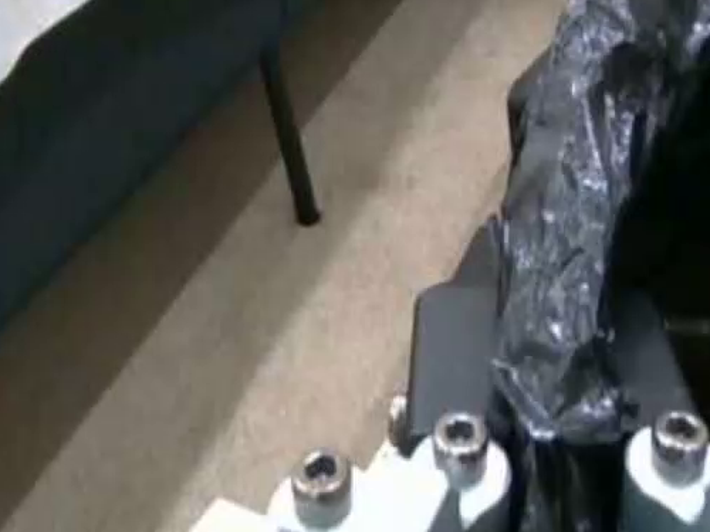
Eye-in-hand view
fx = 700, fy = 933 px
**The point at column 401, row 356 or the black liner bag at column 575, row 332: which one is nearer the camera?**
black liner bag at column 575, row 332

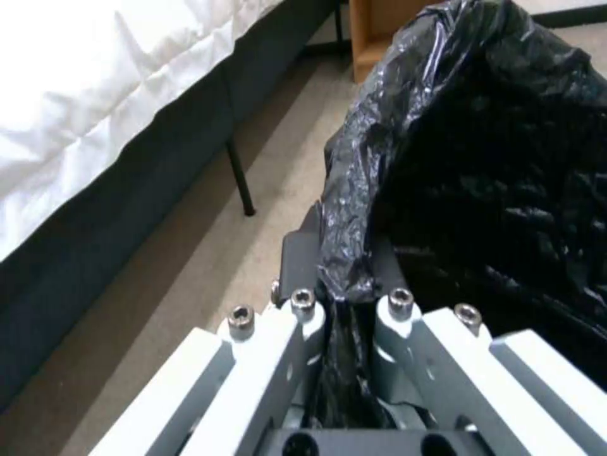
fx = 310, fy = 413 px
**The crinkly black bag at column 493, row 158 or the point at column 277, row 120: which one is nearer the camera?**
crinkly black bag at column 493, row 158

